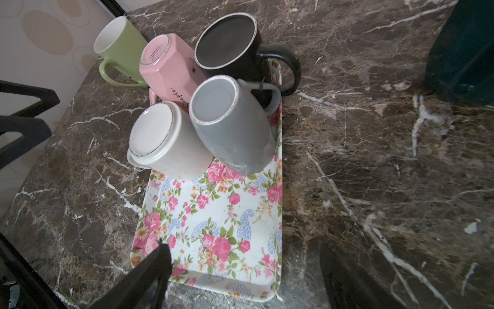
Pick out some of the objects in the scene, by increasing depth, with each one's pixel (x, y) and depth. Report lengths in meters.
- gray mug: [224, 114]; 0.147 m
- black mug: [232, 46]; 0.187 m
- white mug: [164, 139]; 0.193 m
- pink mug: [167, 64]; 0.202 m
- floral tray: [221, 228]; 0.221 m
- green mug: [121, 45]; 0.308 m

